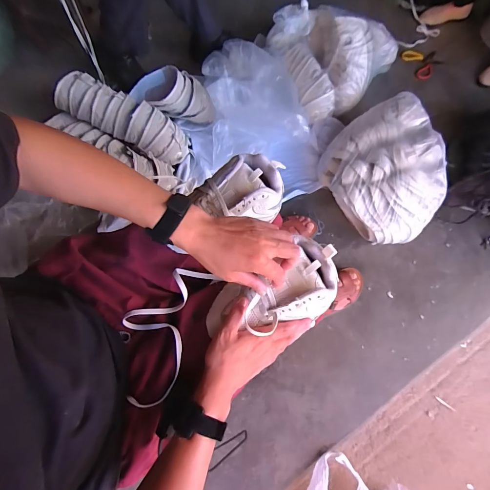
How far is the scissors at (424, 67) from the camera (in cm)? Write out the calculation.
Edge pixels: (406, 49), (428, 78)
True span across the view ≈ 15.2 cm
Apparent span = √((428 - 406)² + (78 - 49)²) = 36 px
Focal length ≈ 300 px
Distance = focal length × true span / apparent span = 300 × 15.2 / 36 = 126.7 cm
